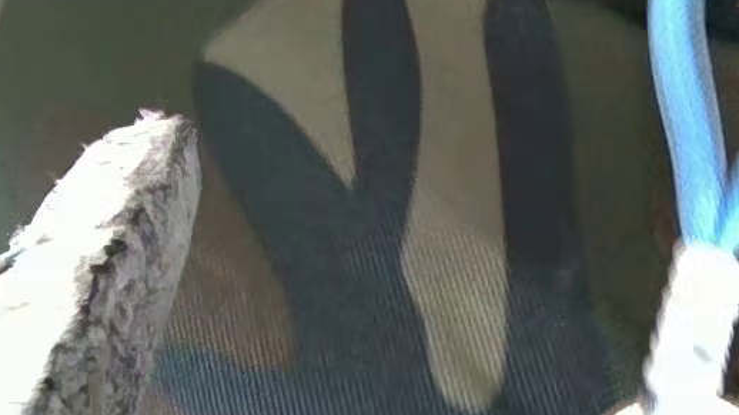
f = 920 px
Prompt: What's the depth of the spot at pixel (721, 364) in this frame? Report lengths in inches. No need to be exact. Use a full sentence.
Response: The distance between the lens and the spot at pixel (721, 364) is 6 in.

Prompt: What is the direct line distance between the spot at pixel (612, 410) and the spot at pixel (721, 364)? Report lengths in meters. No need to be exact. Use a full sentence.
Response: The actual distance between the spot at pixel (612, 410) and the spot at pixel (721, 364) is close to 0.02 m.

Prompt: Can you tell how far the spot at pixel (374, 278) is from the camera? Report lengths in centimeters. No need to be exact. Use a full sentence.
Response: The z-distance from the camera to the spot at pixel (374, 278) is 18 cm.

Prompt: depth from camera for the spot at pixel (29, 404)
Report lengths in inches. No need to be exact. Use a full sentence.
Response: From the viewpoint of this photo, the spot at pixel (29, 404) is 3 in away.

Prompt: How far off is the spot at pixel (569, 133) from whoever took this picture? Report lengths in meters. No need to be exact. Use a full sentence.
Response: The spot at pixel (569, 133) has a depth from the camera of 0.17 m.

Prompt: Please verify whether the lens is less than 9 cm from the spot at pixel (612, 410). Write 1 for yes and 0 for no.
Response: 0

